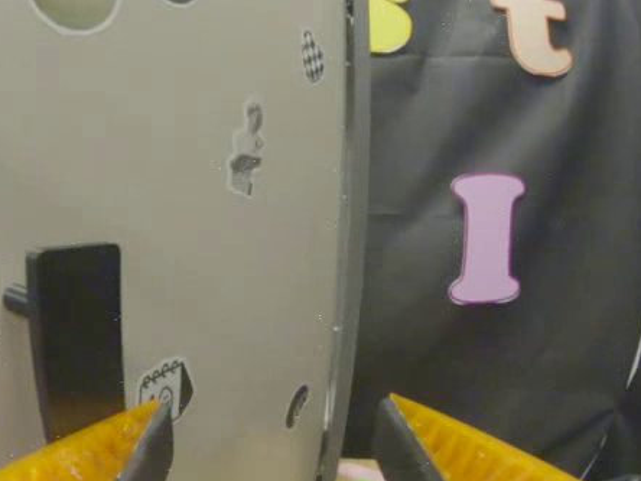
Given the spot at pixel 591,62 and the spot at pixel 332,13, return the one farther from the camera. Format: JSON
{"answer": "spot at pixel 591,62"}

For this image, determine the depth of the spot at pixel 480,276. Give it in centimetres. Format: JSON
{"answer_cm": 96.9}

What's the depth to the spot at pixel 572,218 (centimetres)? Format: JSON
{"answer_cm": 94.4}

